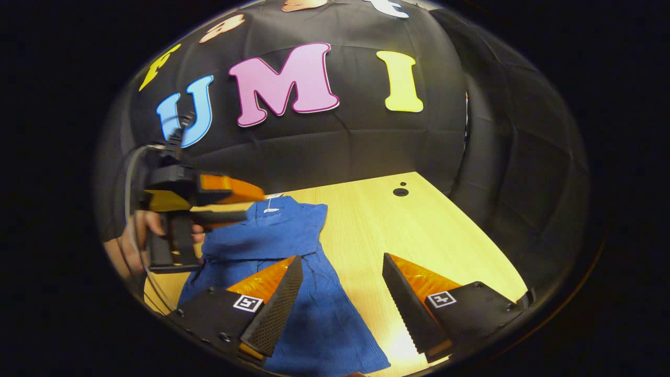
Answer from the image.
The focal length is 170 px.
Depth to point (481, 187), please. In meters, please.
About 0.588 meters from the camera.
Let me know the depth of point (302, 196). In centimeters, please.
62.6 centimeters.
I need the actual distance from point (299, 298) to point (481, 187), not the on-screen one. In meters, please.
It's about 0.868 meters.
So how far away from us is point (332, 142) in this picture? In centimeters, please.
56.1 centimeters from the camera.
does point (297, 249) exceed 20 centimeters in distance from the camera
yes
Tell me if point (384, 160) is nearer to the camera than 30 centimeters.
no
